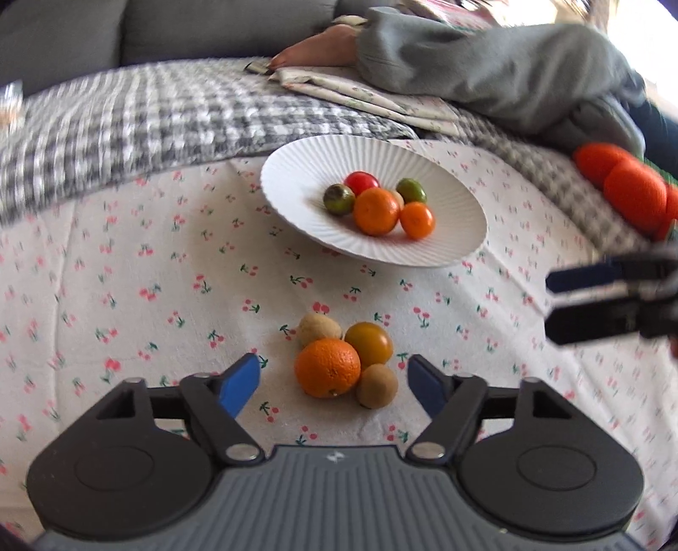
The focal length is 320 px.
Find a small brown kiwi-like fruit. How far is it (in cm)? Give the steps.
Position in the image: (377, 385)
Edge pixels: (369, 408), (385, 365)
Size in pixels = √((385 - 369)² + (408 - 365)²) = 46 px
Actual size ≈ 2.7 cm
Distance = focal length · actual size / size in pixels = 320 · 2.7 / 46 = 18.8 cm
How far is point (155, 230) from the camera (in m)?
0.250
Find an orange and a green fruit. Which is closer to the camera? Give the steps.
Orange: pixel (328, 366), depth ≈ 16.6 cm
Green fruit: pixel (337, 199), depth ≈ 27.0 cm
Depths: 16.6 < 27.0
Closer: orange
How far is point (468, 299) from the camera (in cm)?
25.7
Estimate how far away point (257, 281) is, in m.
0.232
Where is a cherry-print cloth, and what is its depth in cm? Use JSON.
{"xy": [161, 278], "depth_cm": 21.9}
